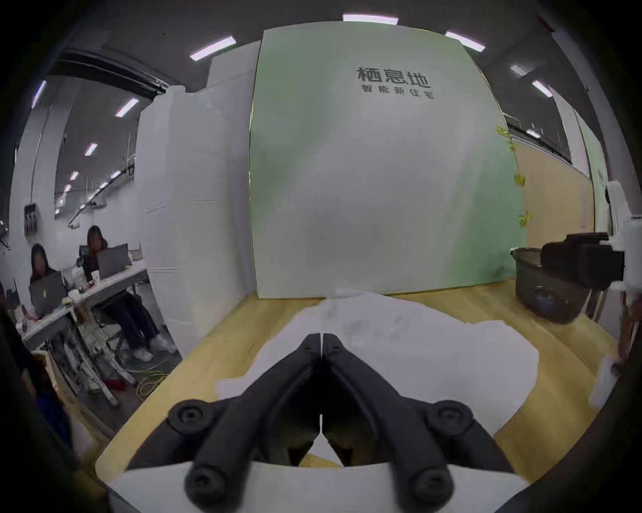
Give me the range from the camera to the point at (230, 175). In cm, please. The depth is 56.1 centimeters.
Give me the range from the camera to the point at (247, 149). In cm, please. The depth is 57.1 centimeters.
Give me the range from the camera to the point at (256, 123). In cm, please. The depth is 55.3 centimeters.
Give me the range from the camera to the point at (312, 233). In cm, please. The depth is 59.3 centimeters.
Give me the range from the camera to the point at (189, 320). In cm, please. The depth is 39.0 centimeters.
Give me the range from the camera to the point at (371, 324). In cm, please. The depth is 44.5 centimeters.
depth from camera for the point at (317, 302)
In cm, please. Approximately 59.8 centimeters.
